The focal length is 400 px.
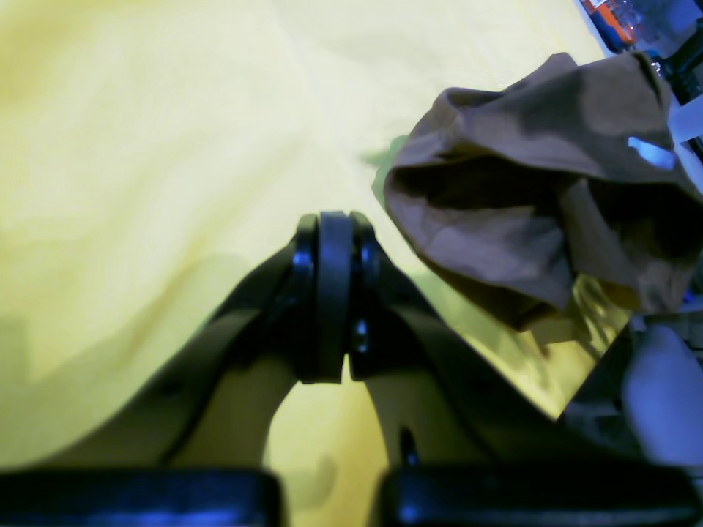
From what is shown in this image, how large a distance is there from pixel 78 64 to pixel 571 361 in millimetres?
321

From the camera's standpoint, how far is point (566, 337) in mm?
283

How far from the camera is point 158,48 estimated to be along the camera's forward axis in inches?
6.80

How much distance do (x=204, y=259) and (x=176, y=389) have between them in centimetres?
10.0

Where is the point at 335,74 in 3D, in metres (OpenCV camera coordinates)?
(-0.010, -0.111, 0.235)

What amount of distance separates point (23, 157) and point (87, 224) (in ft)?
0.101

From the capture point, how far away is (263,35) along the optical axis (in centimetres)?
21.1

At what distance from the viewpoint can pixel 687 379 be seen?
106.2 cm

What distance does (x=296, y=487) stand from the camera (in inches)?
5.71

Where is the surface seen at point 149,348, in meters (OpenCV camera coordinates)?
(-0.069, 0.029, 0.132)

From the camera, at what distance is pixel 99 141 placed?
0.146 meters

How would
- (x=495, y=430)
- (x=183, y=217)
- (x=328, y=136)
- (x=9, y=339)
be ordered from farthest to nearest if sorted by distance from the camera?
(x=328, y=136) > (x=183, y=217) > (x=9, y=339) > (x=495, y=430)

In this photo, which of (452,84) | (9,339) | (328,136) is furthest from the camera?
(452,84)

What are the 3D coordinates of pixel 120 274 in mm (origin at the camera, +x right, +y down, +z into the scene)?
(-81, 4, 135)

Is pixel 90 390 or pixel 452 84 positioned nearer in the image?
pixel 90 390

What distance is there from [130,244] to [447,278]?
16.5 centimetres

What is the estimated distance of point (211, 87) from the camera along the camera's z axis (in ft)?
0.597

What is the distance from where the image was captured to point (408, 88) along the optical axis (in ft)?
0.901

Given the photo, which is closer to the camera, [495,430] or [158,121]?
[495,430]

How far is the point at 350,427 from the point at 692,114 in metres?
0.886

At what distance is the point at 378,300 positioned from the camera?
87 millimetres

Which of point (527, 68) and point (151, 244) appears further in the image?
point (527, 68)

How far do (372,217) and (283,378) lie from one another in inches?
5.09
